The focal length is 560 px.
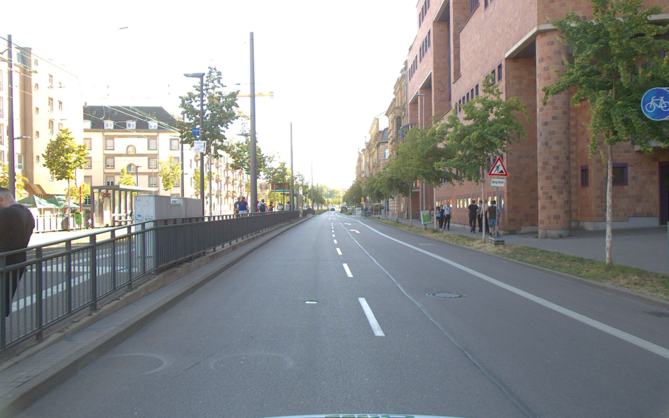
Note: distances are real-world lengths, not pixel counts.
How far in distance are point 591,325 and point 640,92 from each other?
688 cm

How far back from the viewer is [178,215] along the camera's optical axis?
11856 millimetres

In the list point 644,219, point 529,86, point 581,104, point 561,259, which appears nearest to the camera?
point 581,104

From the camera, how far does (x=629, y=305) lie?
373 inches

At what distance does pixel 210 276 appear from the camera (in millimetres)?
11805

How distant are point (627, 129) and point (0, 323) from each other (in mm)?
11919

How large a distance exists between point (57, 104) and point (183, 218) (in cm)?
6828

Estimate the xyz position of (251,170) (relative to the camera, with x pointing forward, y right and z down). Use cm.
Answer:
(3080, -486, -183)

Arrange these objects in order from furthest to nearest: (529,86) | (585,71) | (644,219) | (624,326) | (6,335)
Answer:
(529,86) > (644,219) > (585,71) > (624,326) > (6,335)

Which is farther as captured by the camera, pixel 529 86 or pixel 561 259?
pixel 529 86

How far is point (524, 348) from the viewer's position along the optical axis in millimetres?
6371

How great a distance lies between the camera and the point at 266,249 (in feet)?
68.1

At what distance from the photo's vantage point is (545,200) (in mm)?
23979

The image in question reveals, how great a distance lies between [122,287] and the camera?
8229mm

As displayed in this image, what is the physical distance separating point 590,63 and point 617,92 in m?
1.41

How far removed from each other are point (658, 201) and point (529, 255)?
11649 millimetres

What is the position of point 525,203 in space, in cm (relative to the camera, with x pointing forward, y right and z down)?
(2828, 933, -11)

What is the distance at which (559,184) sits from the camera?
23.3 metres

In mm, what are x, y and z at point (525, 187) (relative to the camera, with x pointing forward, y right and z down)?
(28229, 9305, -879)

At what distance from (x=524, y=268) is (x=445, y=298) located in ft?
18.9

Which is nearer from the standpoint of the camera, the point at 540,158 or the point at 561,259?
the point at 561,259

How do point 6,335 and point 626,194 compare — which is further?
point 626,194

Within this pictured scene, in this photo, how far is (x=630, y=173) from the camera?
26148mm
